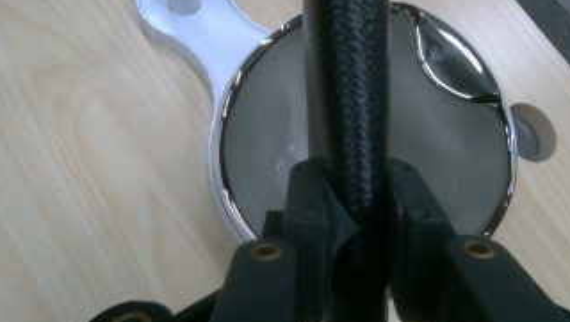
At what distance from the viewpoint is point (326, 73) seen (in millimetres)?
88

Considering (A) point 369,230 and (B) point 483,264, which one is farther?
(A) point 369,230

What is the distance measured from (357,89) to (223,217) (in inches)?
6.11

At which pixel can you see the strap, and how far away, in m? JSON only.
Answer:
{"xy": [346, 84], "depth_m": 0.087}

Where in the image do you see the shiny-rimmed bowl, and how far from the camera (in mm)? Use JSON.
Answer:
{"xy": [236, 128], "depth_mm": 166}

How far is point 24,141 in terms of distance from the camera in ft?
0.748

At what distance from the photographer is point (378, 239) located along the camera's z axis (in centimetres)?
8.9

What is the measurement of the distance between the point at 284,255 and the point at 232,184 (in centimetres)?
9.9

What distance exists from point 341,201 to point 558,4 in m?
1.621

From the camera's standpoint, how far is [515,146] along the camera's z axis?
6.03 inches

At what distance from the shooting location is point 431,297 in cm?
7.5

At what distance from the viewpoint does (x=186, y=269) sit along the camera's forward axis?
220 millimetres

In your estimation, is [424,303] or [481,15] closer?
[424,303]

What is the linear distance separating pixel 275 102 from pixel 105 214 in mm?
118

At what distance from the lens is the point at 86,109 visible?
0.239 m

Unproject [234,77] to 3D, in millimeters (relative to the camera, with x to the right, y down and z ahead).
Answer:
(-20, -34, 159)

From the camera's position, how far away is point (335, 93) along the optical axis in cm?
8.8

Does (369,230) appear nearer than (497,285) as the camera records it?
No

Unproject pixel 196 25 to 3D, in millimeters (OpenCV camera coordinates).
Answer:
(-55, -86, 251)
